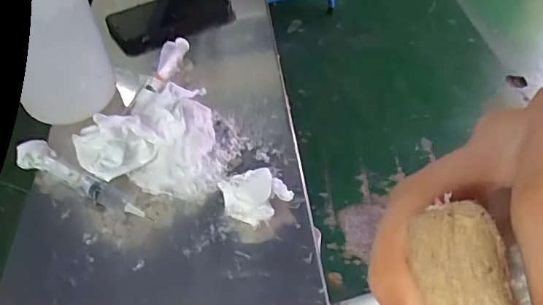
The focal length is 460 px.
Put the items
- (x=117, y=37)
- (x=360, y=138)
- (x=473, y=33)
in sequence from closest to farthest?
(x=117, y=37)
(x=360, y=138)
(x=473, y=33)

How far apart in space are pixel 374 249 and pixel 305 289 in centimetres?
22.1

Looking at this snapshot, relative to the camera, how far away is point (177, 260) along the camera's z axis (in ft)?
1.144

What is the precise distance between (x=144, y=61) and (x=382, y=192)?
0.918 m

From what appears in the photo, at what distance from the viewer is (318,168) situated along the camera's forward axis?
1386mm

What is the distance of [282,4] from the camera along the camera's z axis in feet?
6.133

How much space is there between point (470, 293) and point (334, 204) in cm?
119.9

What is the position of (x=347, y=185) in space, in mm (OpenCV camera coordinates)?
(220, 96, 1337)

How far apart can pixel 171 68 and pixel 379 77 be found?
1.208 meters

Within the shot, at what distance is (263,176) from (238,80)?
0.176m

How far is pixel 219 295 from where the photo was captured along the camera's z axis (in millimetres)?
329

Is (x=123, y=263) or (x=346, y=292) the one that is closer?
(x=123, y=263)

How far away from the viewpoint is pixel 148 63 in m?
0.564

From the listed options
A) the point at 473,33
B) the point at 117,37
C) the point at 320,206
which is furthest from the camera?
the point at 473,33

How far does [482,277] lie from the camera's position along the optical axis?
10.1 cm

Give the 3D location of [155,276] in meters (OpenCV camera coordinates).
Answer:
(-0.085, 0.091, 0.341)

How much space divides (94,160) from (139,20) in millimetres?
238

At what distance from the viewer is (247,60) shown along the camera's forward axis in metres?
0.518

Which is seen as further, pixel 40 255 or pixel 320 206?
pixel 320 206

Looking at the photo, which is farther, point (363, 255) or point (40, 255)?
point (363, 255)

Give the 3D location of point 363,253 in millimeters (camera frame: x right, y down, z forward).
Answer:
(235, 259, 1188)

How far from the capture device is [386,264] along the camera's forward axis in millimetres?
117

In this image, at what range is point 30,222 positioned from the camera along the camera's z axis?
1.301 feet
